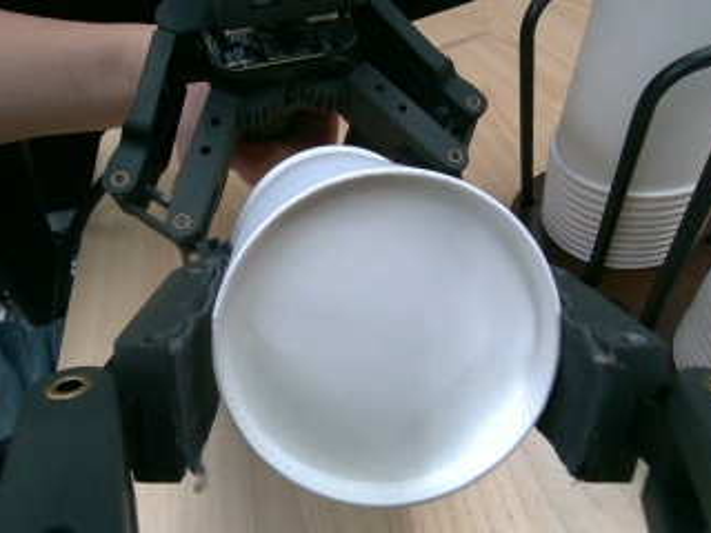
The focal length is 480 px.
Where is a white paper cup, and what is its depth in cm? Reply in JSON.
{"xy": [387, 312], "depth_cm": 7.9}
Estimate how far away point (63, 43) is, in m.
0.26
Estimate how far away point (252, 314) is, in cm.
7.8
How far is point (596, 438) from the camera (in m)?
0.07
